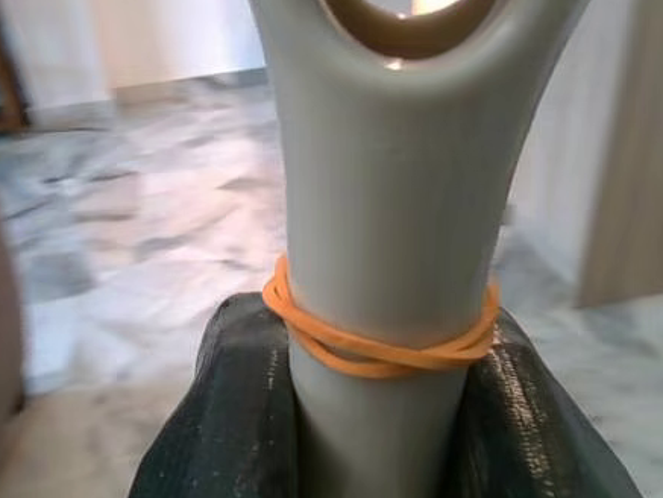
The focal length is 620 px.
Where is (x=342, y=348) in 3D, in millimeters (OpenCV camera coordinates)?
(1, 10, 60)

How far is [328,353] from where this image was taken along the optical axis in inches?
2.42

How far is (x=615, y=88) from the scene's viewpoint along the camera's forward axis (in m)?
1.084

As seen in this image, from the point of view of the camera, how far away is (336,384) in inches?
2.49

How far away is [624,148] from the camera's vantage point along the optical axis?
1.147 meters

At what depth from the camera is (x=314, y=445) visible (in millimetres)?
69

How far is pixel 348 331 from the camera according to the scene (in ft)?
0.197

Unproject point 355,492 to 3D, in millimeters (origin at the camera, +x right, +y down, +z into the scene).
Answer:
(3, 29, 72)

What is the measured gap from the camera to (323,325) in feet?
0.200

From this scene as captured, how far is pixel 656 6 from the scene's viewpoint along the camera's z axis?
100.4 cm

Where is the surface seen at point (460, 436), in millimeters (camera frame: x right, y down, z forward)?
(15, 22, 73)

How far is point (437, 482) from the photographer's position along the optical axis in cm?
7.7
